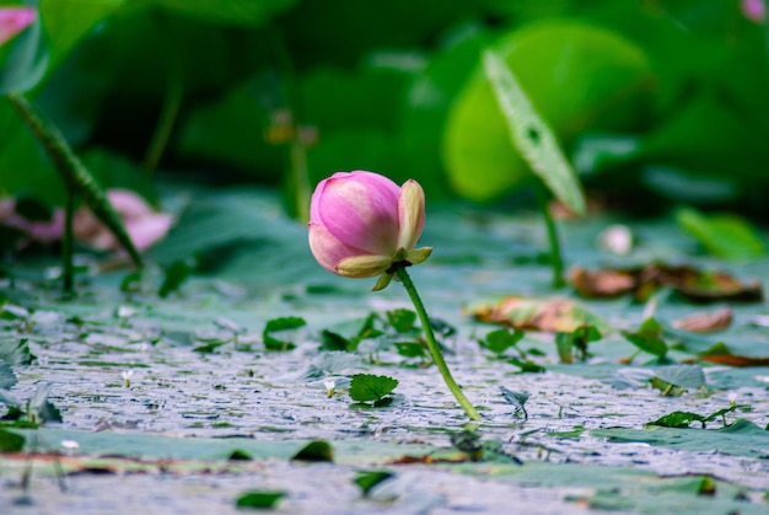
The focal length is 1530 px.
(1) I'd like the real length of the fallen leaf fragment @ (662, 278), please. (Unit: metres) Digits only.
Solution: 0.21
(2) How wide do my fingers need to spread to hold the pink lotus bud @ (366, 224)? (Unit: metres) Digits only.
Solution: 0.09
(3) Distance of the pink lotus bud @ (366, 224) from the lens? (Unit: metres) Digits only.
Solution: 1.12
(4) How far does the camera sit from the fallen leaf fragment @ (662, 278)? (Unit: metres) Digits only.
Solution: 1.73
